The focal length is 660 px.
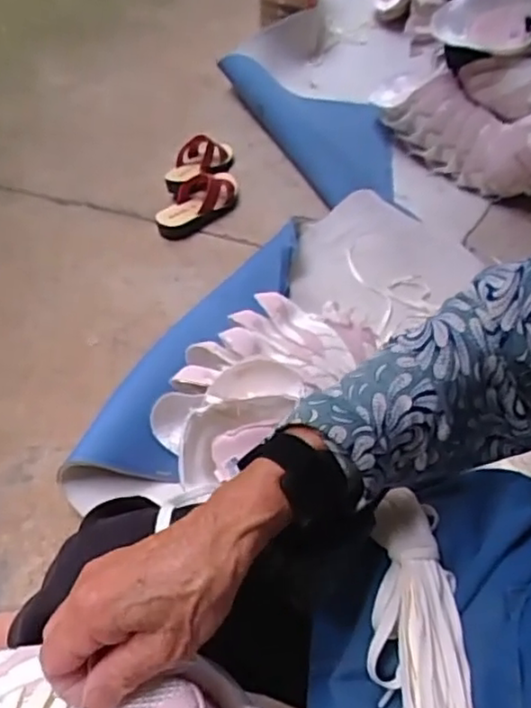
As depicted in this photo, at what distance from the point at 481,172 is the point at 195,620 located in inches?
53.68

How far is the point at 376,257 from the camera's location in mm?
1270

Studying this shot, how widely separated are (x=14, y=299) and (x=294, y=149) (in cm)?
78.6

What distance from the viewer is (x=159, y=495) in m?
0.949

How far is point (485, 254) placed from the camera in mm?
1392

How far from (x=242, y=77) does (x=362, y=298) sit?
2.858ft

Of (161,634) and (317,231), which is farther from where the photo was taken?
(317,231)

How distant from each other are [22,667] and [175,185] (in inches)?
48.13

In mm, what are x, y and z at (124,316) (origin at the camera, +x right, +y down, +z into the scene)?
(-255, -67, 1211)

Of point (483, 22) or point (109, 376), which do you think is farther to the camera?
point (483, 22)

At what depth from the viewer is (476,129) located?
1.440 m

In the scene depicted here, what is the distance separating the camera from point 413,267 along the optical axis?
1281 millimetres

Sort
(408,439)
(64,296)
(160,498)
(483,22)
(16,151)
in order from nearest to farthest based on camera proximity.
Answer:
1. (408,439)
2. (160,498)
3. (64,296)
4. (483,22)
5. (16,151)

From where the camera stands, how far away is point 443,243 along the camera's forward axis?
4.443ft

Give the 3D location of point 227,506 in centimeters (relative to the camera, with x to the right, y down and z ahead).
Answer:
(-2.0, 7.8, 33.9)

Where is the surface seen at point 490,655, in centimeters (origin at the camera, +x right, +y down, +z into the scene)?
(13.2, 17.7, 38.4)

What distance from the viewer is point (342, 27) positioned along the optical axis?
2084 mm

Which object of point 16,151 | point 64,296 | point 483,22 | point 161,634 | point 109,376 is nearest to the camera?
point 161,634

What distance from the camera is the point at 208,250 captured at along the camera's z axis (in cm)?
137.4

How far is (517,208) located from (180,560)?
139.3cm

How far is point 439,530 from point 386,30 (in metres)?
2.056

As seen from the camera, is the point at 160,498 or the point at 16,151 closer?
the point at 160,498

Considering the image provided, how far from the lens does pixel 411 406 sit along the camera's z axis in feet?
1.227
